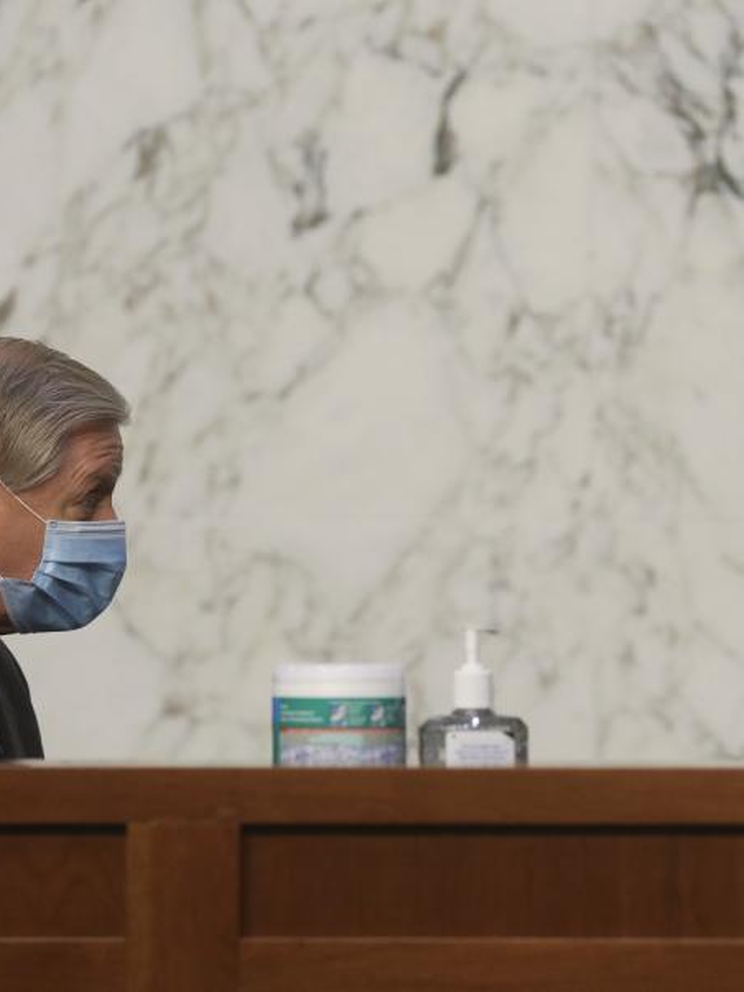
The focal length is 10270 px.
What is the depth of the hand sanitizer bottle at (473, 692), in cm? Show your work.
Endpoints: (473, 629), (473, 768)
True span ≈ 10.4 cm
Span in pixels = 768 − 629 = 139 px
Distance from the camera = focal length × true span ÷ span in pixels = 10270 × 10.4 ÷ 139 = 768.4 cm
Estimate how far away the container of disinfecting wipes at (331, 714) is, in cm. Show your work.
Endpoints: (271, 714), (407, 714)
True span ≈ 10.1 cm
Span in pixels = 407 − 271 = 136 px
Distance from the camera = focal length × true span ÷ span in pixels = 10270 × 10.1 ÷ 136 = 762.7 cm
